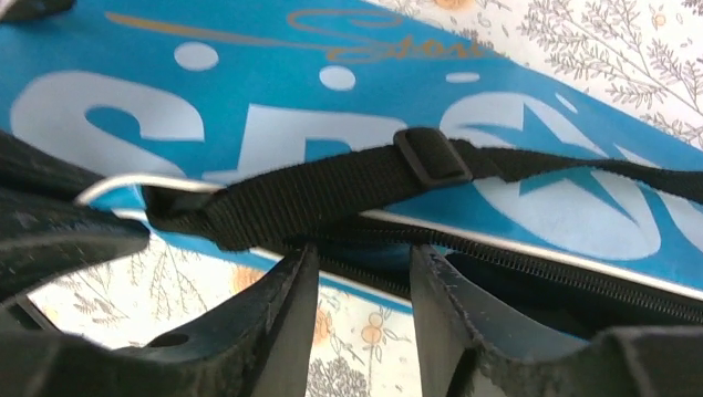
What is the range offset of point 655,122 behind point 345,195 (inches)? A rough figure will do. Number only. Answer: 7
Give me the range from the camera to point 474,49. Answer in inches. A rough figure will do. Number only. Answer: 12
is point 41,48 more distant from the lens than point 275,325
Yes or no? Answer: Yes
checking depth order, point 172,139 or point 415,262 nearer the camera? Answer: point 415,262
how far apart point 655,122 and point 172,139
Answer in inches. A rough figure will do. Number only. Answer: 12
